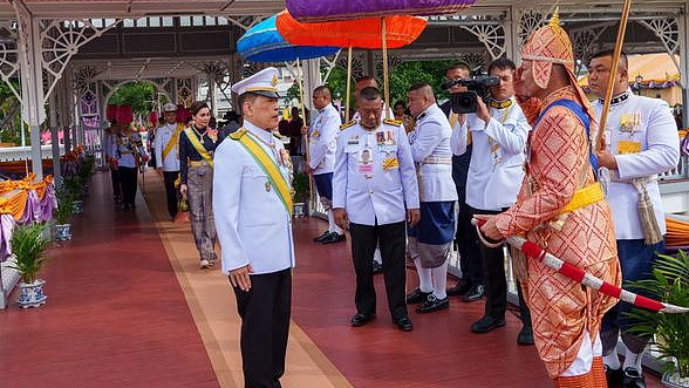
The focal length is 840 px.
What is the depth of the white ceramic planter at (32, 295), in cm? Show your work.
Endpoints: (17, 296), (47, 296)
True span ~ 26.4 cm
Apparent span = 47 - 17 = 30 px
Depth = focal length * true span / apparent span = 840 * 26.4 / 30 = 739.2 cm
